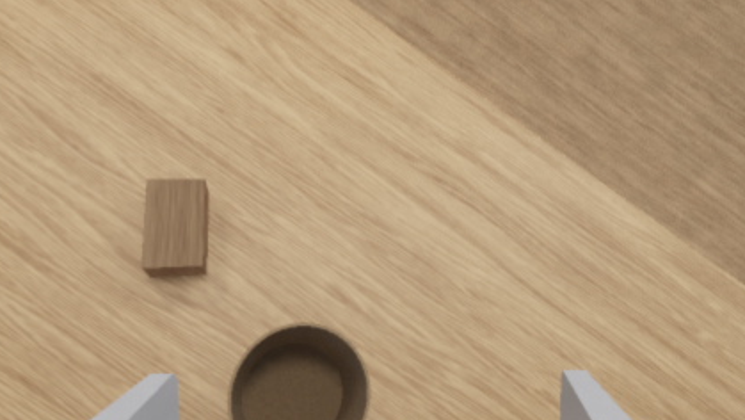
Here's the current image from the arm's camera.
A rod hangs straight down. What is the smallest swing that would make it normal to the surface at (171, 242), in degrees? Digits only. 0
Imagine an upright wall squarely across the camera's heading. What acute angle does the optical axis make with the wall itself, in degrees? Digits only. 19
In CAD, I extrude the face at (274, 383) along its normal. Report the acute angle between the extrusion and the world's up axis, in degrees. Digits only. 0
